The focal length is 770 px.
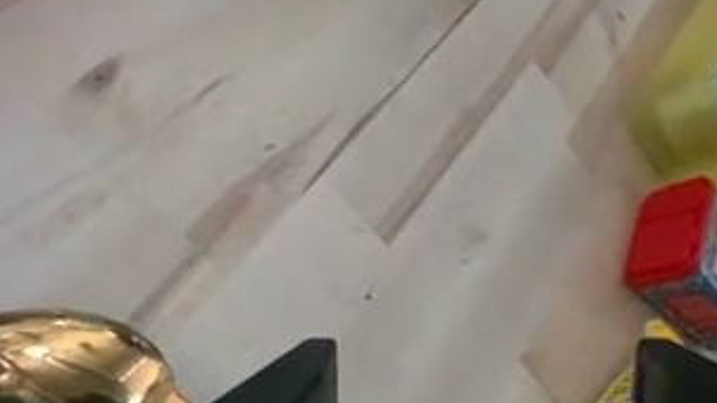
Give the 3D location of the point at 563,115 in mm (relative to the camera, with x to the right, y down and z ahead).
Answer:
(116, -48, 429)

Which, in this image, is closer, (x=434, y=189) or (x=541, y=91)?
(x=434, y=189)

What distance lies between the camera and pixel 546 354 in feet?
1.232

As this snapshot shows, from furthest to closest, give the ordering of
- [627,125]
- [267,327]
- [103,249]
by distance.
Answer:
[627,125] > [267,327] > [103,249]

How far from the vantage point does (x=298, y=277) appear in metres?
0.313

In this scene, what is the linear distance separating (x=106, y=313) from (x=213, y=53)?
11.2cm

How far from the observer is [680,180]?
0.453 metres

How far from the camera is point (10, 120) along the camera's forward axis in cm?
27.0

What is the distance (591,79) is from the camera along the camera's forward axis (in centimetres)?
45.1

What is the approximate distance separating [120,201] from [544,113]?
23.7cm

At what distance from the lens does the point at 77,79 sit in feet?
0.938

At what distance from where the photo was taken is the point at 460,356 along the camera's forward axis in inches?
13.65

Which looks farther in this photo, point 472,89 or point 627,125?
point 627,125

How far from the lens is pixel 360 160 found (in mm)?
345

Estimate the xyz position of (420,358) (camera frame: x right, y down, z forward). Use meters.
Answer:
(0.028, 0.069, 0.334)

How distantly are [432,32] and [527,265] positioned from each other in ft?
0.416

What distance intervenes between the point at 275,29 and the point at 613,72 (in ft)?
0.755

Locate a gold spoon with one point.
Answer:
(65, 377)
